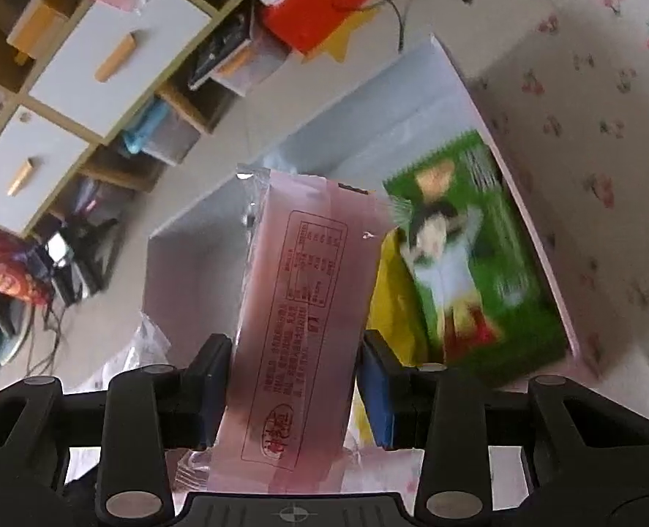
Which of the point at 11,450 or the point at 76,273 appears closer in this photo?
the point at 11,450

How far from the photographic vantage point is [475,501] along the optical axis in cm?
6.1

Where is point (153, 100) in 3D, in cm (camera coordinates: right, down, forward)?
(-37.4, -35.4, 111.7)

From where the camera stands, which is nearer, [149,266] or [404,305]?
[404,305]

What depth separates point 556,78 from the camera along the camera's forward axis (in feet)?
0.87

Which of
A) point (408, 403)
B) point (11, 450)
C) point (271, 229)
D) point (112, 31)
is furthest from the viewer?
point (112, 31)

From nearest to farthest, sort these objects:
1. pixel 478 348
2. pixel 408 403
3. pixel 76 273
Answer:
pixel 408 403 < pixel 478 348 < pixel 76 273

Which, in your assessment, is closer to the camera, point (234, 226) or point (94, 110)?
point (234, 226)

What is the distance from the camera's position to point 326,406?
0.408ft

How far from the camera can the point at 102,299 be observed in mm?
1242

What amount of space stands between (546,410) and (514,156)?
21.3cm

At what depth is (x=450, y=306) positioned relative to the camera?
214 mm

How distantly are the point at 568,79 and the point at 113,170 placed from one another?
1.14 meters

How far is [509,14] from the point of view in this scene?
0.72m

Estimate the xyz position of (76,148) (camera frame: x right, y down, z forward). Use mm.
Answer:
(-536, -244, 1078)

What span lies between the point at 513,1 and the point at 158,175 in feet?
2.94

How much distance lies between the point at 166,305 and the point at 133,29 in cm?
73.7

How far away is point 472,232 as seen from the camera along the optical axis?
0.22 m

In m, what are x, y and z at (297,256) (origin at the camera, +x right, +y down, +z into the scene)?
(-0.006, -0.001, 0.123)

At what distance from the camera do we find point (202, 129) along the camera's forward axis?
115.6cm

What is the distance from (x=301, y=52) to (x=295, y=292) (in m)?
0.99

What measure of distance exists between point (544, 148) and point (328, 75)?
0.77 m

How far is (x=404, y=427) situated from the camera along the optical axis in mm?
97
